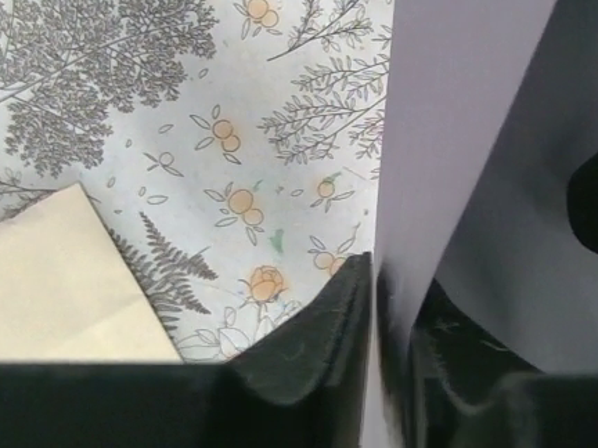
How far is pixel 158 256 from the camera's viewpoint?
0.315 metres

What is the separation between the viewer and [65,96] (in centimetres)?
30.5

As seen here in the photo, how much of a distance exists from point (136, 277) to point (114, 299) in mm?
16

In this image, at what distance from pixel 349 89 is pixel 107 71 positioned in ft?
0.384

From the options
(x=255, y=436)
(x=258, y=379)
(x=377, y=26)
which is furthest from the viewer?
(x=377, y=26)

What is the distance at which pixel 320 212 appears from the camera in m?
0.304

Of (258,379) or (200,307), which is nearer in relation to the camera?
(258,379)

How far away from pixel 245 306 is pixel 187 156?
8.1 cm

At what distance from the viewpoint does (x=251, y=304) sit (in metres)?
0.316

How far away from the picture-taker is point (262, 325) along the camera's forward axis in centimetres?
31.7

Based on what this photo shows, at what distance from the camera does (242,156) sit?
30.2 cm

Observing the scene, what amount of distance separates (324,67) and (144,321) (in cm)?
15.4

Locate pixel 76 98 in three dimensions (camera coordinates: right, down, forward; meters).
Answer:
(-0.106, -0.061, 0.305)

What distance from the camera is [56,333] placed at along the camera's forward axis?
301mm

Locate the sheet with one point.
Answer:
(482, 64)

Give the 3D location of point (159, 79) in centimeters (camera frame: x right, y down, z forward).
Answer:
(-6.6, -7.1, 29.9)

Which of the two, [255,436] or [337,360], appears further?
[337,360]

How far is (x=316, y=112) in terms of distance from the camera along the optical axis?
0.295 m
